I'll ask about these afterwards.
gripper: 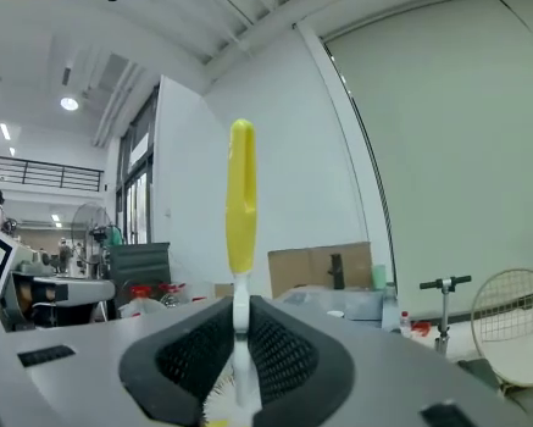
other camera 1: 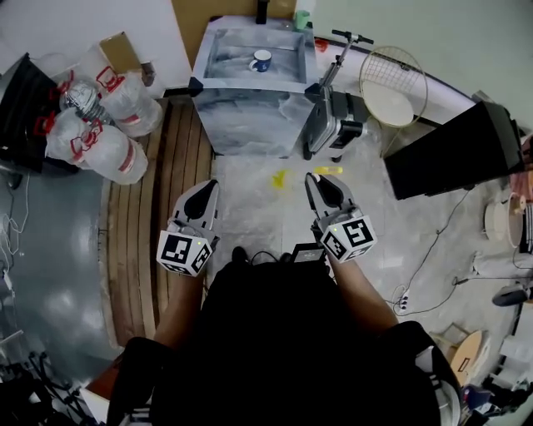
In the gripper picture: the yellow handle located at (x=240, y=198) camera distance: 0.3 feet
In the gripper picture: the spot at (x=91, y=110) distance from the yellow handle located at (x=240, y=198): 23.6 feet
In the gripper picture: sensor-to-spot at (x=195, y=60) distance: 4.9 feet
